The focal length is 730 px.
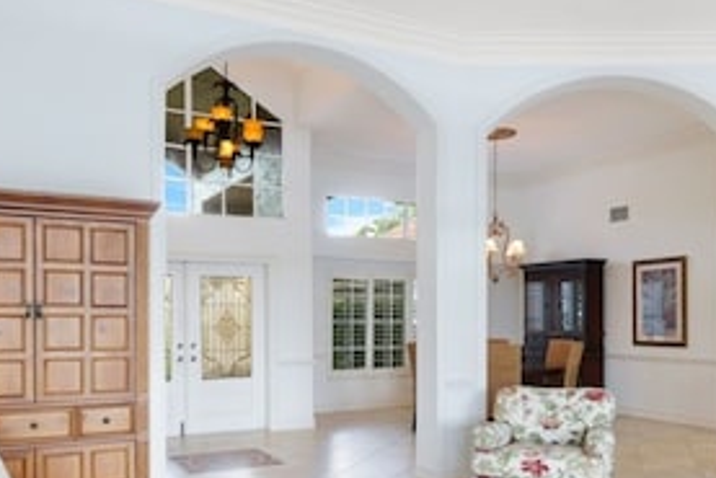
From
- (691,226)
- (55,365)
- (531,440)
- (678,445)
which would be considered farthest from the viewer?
(691,226)

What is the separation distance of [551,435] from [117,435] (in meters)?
2.68

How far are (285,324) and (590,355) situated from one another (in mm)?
3851

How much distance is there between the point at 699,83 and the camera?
528cm

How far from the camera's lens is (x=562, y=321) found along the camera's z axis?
9.22 metres

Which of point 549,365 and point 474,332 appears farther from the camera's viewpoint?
point 549,365

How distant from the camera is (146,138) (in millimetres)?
4401

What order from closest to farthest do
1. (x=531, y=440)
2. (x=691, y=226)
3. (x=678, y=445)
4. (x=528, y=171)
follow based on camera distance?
(x=531, y=440) < (x=678, y=445) < (x=691, y=226) < (x=528, y=171)

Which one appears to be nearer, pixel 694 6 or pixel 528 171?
pixel 694 6

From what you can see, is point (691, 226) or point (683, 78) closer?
point (683, 78)

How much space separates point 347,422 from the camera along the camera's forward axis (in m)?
8.36

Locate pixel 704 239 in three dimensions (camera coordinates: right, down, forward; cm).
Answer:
(383, 1, 782)

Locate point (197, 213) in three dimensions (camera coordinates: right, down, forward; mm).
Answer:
(-1609, -221, 7738)

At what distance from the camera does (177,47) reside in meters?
4.56

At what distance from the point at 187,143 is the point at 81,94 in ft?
11.0

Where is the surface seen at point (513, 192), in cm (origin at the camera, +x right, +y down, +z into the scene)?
(229, -64, 1068)

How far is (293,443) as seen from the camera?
718 cm

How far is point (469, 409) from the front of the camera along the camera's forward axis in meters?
5.24

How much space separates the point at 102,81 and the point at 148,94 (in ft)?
0.82

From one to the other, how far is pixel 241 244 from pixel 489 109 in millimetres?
3436

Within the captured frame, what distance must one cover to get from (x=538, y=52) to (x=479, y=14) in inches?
25.3

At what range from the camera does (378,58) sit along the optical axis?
5.13 metres

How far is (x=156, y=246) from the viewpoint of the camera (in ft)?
14.5
